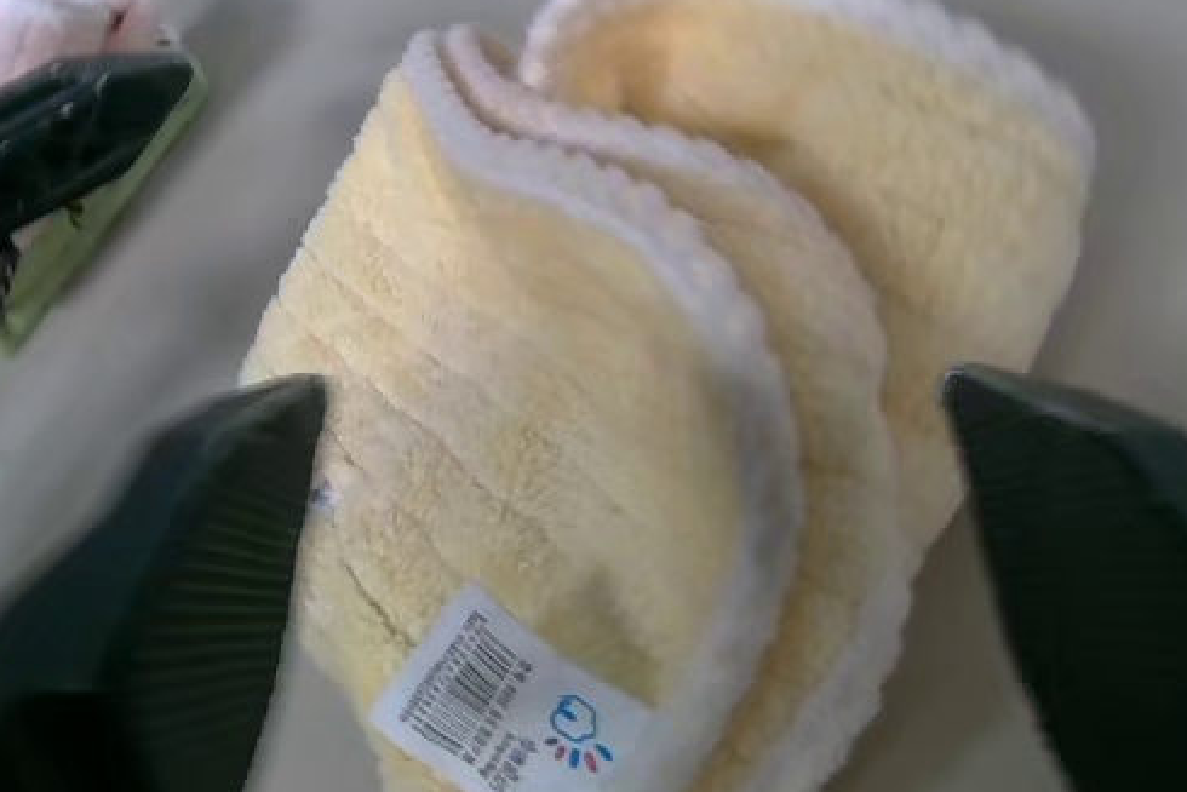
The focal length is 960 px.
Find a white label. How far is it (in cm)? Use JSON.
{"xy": [526, 732], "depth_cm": 13.1}
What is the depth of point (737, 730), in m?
0.114
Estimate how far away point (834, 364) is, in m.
0.118
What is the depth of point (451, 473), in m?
0.152
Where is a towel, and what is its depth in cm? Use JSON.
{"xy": [754, 175], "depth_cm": 13.1}
